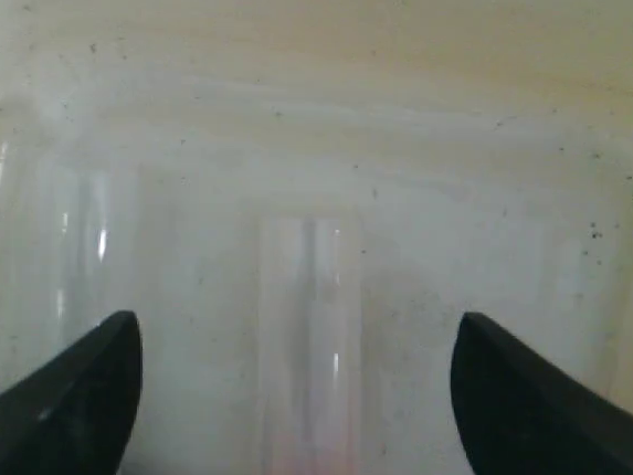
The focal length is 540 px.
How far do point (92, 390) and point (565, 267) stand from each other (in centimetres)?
13.7

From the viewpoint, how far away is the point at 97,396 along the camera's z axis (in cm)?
9.5

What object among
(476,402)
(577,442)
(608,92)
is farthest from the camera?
(608,92)

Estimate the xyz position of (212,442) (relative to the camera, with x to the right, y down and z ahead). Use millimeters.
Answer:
(-31, 62, 169)

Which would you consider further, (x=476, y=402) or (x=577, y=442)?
(x=476, y=402)

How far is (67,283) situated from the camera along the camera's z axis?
170 mm

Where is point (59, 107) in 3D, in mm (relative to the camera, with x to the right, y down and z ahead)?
(-82, -41, 170)

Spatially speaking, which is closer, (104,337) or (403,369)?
(104,337)

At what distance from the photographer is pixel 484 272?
0.554 feet

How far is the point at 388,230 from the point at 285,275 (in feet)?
0.114

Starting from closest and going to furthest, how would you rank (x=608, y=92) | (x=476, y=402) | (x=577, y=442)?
1. (x=577, y=442)
2. (x=476, y=402)
3. (x=608, y=92)

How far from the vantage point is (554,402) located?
0.085 m

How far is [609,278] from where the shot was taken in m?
0.169

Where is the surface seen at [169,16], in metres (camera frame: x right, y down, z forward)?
(-0.046, -0.069, 0.166)

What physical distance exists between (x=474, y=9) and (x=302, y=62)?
0.180 ft

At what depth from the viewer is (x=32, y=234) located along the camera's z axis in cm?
17.0

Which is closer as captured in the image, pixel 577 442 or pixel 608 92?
pixel 577 442

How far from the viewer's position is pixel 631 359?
168mm

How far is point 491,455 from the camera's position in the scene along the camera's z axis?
4.12 inches

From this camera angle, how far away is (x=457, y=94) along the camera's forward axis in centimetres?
16.8

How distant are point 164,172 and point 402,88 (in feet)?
0.261

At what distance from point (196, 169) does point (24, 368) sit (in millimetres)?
81

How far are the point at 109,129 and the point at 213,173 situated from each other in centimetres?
3.6
